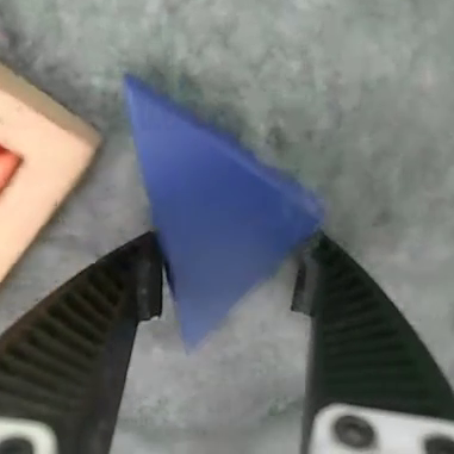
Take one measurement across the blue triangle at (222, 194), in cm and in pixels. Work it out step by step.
Actual span: about 2.8 cm
Endpoints: (150, 214), (286, 177)
Span in pixels = sqrt((286 - 150)^2 + (214 - 177)^2) = 141 px
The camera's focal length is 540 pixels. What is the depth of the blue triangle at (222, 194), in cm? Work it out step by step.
Distance from the camera = focal length * actual span / span in pixels = 540 * 2.8 / 141 = 10.7 cm
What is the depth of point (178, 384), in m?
0.138
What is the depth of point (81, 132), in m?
0.103
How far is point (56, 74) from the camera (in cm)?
10.4
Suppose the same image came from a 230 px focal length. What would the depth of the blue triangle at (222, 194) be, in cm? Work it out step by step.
Distance from the camera = focal length * actual span / span in pixels = 230 * 2.8 / 141 = 4.6 cm
